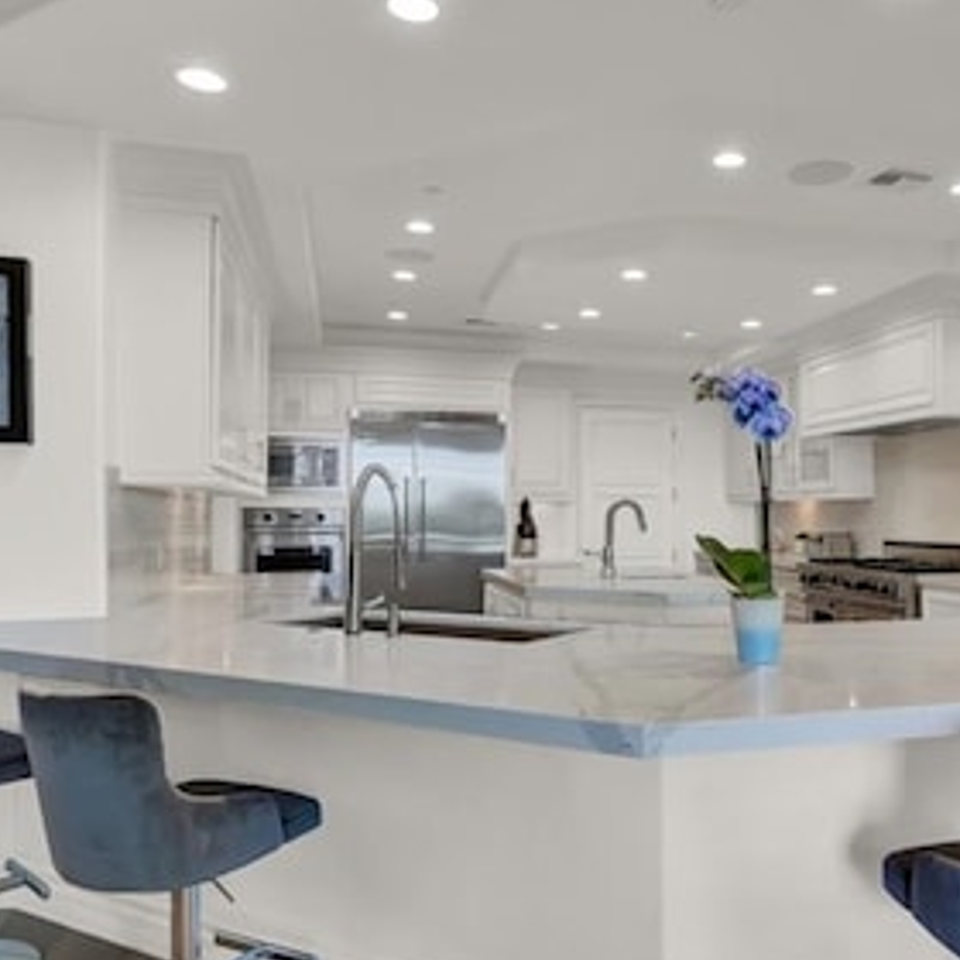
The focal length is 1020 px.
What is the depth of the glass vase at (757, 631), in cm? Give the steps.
Opposite edges: (757, 596), (757, 667)
Real span: about 14.4 cm
Span in the image = 667 - 596 = 71 px
Distance = focal length * real span / span in the image = 1020 * 14.4 / 71 = 206.9 cm
